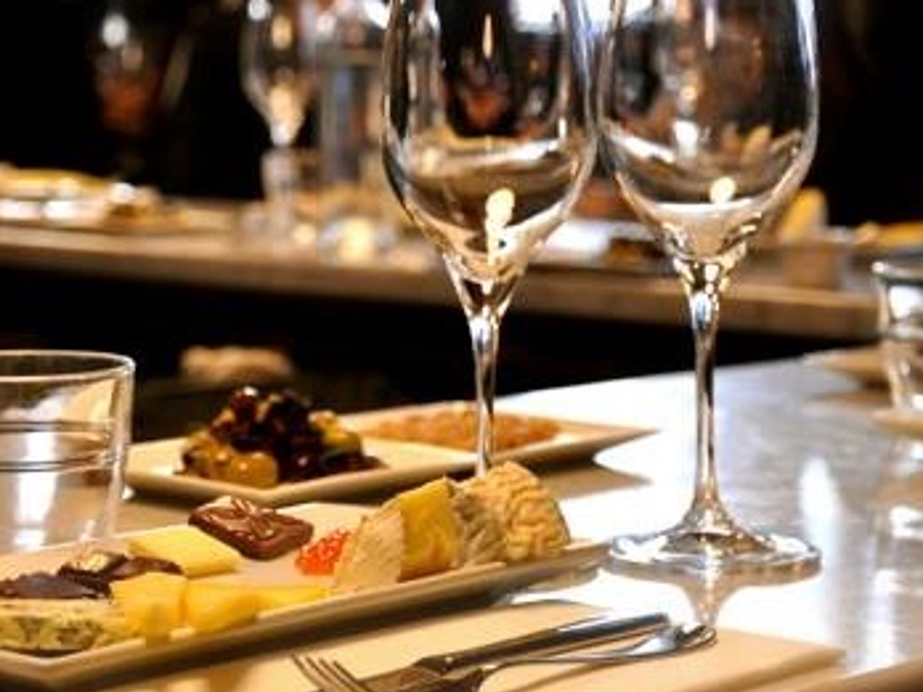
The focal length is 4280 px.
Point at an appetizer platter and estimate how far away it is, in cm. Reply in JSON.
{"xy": [192, 584], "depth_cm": 140.7}
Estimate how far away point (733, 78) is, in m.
1.629
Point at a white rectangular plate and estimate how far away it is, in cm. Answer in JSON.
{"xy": [136, 656], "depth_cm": 135.9}
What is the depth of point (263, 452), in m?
1.780
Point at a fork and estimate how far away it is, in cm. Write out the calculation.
Pixel: (468, 682)
Opposite edges: (319, 688), (712, 640)
Size in the image = sqrt((712 - 319)**2 + (688 - 640)**2) = 396 px
True size ~ 12.3 cm
Distance from the camera = focal length * true size / size in the image = 4280 * 12.3 / 396 = 132.9 cm
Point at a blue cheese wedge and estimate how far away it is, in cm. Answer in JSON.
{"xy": [19, 624], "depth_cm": 135.9}
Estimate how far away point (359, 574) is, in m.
1.466
